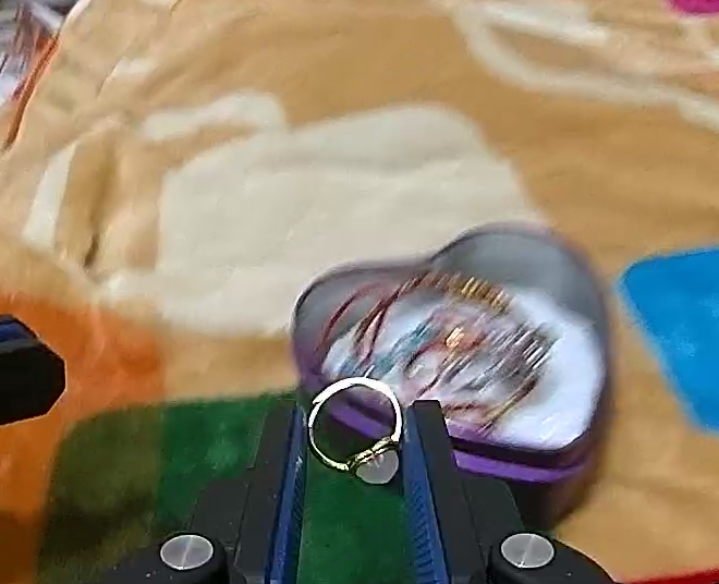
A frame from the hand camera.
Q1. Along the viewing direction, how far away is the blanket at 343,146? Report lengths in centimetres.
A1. Close to 33.3 centimeters.

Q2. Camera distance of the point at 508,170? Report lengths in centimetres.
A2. Approximately 30.7 centimeters.

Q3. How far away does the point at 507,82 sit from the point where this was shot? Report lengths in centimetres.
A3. The camera is 34.5 centimeters from the point at 507,82.

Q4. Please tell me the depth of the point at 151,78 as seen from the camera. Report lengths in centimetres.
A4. I'd say 41.0 centimeters.

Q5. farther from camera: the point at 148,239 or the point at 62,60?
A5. The more distant is the point at 62,60.

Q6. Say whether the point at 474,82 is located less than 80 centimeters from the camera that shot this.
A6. yep

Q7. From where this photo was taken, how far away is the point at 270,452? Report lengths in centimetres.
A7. Looks like 10.4 centimeters.

